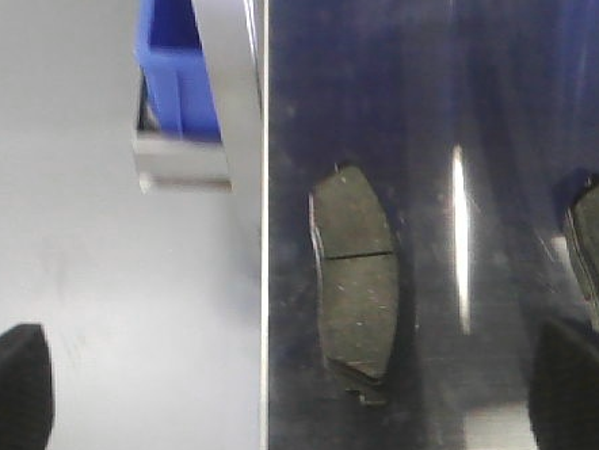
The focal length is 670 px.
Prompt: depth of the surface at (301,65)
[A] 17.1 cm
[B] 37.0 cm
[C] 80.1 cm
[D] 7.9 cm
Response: [B] 37.0 cm

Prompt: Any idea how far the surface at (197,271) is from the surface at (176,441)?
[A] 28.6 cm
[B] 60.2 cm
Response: [A] 28.6 cm

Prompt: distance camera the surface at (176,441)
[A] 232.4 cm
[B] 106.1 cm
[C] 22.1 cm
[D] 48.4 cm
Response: [B] 106.1 cm

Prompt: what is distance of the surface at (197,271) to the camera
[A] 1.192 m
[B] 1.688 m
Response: [A] 1.192 m

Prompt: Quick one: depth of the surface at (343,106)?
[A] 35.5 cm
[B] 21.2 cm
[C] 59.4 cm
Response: [A] 35.5 cm

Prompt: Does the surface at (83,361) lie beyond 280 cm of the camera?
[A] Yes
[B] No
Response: [B] No

